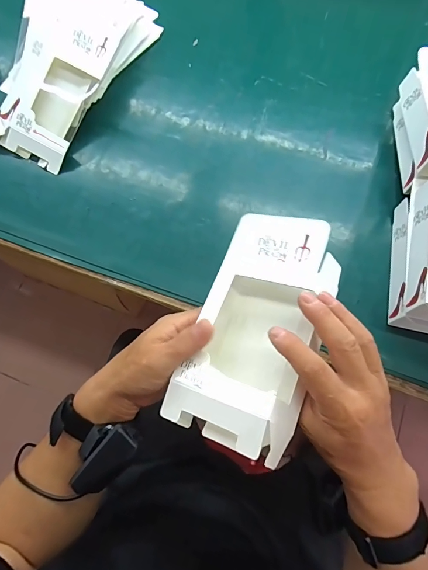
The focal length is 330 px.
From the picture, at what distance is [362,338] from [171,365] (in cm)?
16.5

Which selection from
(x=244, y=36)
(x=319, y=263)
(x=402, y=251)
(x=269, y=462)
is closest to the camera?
(x=269, y=462)

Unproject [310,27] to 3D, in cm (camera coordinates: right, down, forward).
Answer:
(17.5, -46.6, 60.5)

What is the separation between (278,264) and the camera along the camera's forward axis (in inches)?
12.92

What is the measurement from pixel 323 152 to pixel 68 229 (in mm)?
384

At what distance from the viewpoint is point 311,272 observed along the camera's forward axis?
0.31 meters

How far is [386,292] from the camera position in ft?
1.39

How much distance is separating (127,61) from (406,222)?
518 mm

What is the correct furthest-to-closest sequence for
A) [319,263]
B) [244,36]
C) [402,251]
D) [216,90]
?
1. [244,36]
2. [216,90]
3. [402,251]
4. [319,263]

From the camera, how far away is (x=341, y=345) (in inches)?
10.22

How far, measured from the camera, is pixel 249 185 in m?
0.48

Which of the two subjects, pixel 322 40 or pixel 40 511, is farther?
pixel 322 40

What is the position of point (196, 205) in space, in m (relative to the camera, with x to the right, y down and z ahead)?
(-0.024, -0.112, 0.471)

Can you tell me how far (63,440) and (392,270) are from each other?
0.42 m

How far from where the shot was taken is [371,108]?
530mm

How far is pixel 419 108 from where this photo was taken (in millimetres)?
434

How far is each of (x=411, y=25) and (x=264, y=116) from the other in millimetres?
336

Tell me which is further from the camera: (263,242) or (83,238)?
(83,238)

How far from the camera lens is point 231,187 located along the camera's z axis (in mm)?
482

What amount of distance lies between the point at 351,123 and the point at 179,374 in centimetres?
46.7

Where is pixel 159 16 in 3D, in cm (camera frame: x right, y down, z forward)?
(-10.1, -49.6, 61.7)

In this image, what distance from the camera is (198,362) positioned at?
0.30m

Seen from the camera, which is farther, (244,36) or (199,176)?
(244,36)
